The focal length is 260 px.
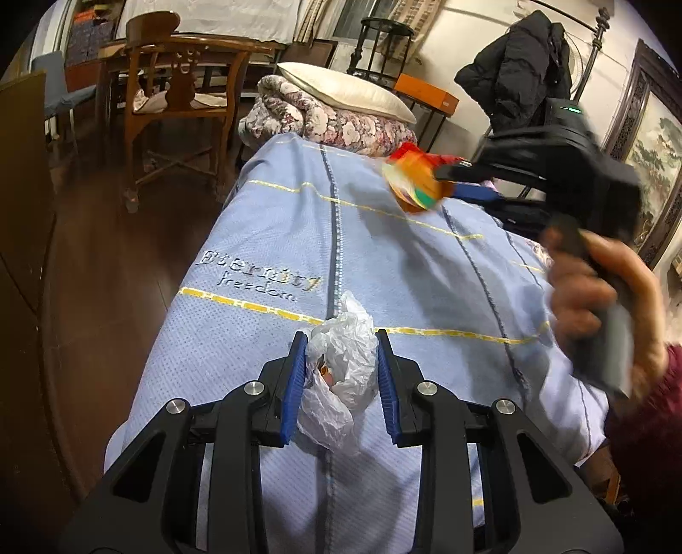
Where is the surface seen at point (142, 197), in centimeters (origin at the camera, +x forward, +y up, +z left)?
(89.0, 33.4, 89.2)

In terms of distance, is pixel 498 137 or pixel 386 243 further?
pixel 386 243

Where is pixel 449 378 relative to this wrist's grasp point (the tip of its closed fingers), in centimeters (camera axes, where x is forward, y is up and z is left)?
(2.9, -3.8, -7.4)

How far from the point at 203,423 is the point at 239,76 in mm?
1698

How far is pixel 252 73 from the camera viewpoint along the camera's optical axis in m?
2.252

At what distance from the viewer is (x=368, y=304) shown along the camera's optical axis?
187mm

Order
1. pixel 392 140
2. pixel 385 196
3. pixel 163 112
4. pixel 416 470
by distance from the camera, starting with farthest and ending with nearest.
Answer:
pixel 392 140, pixel 163 112, pixel 385 196, pixel 416 470

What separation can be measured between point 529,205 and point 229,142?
1605 mm

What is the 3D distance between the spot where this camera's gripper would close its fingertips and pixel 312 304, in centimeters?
4.7

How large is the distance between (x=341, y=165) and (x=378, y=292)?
0.230 m

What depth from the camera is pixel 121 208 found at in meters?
0.810

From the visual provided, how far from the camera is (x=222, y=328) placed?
137mm

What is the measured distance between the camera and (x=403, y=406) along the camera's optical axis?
0.072 meters

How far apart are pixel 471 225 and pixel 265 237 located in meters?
0.306

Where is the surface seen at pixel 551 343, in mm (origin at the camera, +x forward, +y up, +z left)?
(188, -69, -204)

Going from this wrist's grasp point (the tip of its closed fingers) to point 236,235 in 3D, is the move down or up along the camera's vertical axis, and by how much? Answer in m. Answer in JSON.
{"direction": "up", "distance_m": 0.064}

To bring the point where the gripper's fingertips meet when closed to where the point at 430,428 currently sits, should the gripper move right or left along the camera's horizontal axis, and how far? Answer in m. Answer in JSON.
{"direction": "right", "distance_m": 0.025}

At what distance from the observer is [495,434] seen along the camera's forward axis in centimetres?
5.4

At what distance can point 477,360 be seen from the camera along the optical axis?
0.177 m

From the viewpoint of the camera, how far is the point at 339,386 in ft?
0.340

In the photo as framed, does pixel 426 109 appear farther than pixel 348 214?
Yes

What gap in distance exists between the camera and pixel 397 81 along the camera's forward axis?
1270 mm

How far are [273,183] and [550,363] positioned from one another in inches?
13.93

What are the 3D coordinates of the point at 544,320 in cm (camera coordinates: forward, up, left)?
(20.4, -4.9, -20.4)

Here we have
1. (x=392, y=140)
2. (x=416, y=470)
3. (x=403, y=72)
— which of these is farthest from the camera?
(x=403, y=72)

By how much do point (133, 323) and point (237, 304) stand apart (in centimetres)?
67.5

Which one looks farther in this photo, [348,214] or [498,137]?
[348,214]
